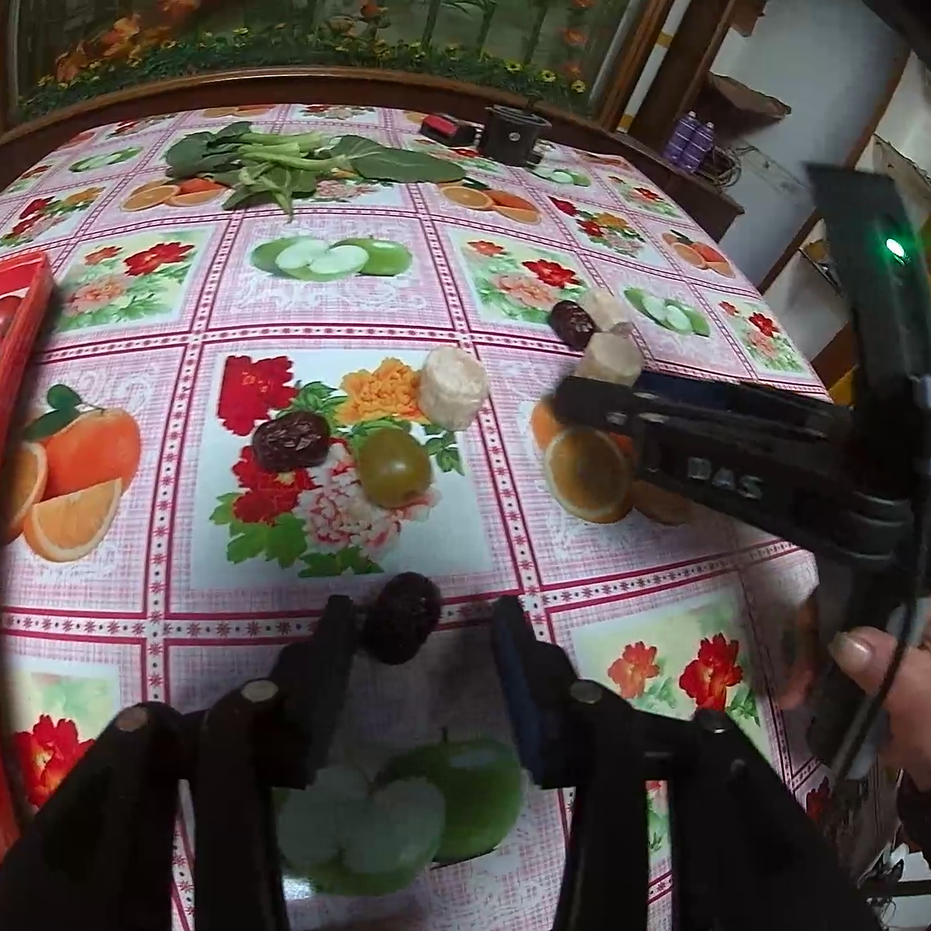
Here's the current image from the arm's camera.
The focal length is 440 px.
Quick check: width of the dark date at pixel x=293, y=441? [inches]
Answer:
0.7 in.
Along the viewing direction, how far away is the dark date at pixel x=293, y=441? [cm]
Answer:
13.2 cm.
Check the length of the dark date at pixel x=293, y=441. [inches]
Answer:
1.0 in.
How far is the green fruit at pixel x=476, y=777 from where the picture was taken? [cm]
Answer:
11.0 cm.
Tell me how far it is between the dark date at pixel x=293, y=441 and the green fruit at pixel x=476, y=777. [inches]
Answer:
4.6 in.
